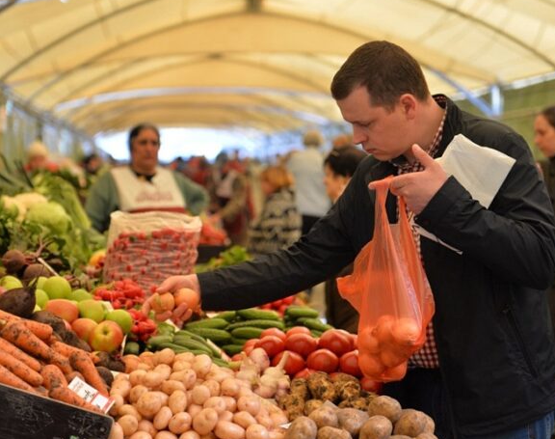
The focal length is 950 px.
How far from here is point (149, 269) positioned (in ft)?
16.3

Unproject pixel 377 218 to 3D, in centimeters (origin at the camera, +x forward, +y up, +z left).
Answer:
(291, 0, -31)

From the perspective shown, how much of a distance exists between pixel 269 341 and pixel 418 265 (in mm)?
1134

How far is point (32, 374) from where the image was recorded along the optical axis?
9.27 feet

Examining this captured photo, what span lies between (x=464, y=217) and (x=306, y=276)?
88 centimetres

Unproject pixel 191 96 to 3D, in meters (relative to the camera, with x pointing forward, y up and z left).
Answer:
(35.70, 4.62, 3.26)

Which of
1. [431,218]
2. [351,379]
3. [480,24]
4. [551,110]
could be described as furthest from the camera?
[480,24]

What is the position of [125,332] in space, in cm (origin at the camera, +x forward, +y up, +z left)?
(388, -46, 62)

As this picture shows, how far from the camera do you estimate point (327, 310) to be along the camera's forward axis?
17.3 ft

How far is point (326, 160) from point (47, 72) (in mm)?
12432

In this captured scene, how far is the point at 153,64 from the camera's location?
24154 mm

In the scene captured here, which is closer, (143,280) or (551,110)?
(143,280)

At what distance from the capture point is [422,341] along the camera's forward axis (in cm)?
277

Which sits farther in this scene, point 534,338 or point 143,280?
point 143,280

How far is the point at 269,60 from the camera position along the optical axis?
24139 mm

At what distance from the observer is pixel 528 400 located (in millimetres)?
2659

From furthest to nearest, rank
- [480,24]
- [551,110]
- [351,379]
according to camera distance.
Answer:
[480,24] → [551,110] → [351,379]

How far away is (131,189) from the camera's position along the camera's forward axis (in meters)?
6.87

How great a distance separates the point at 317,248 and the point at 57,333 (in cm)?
99

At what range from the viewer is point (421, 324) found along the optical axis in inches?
108

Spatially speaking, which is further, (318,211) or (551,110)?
(318,211)

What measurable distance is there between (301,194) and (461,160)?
26.1ft

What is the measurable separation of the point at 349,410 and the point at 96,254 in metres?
3.77
